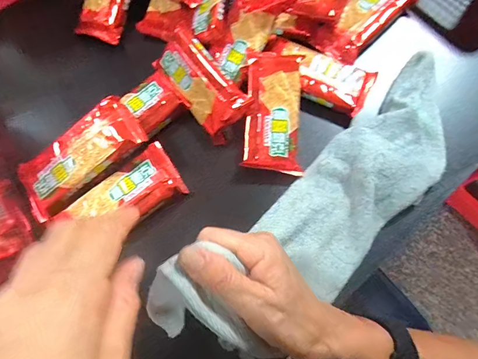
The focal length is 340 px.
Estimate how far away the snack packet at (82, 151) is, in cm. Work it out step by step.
Endpoints: (28, 198), (133, 115)
Physical span ≈ 12.4 cm
Span in pixels = sqrt((133 - 28)^2 + (198 - 115)^2) = 134 px
Distance = focal length * physical span / span in pixels = 340 * 12.4 / 134 = 31.5 cm
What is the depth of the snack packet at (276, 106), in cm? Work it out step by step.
Endpoints: (281, 54), (272, 170)
Physical span ≈ 11.3 cm
Span in pixels = sqrt((281 - 272)^2 + (170 - 54)^2) = 116 px
Distance = focal length * physical span / span in pixels = 340 * 11.3 / 116 = 33.1 cm
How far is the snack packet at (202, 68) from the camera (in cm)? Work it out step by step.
Endpoints: (166, 46), (235, 122)
Physical span ≈ 10.4 cm
Span in pixels = sqrt((235 - 166)^2 + (122 - 46)^2) = 103 px
Distance = focal length * physical span / span in pixels = 340 * 10.4 / 103 = 34.3 cm
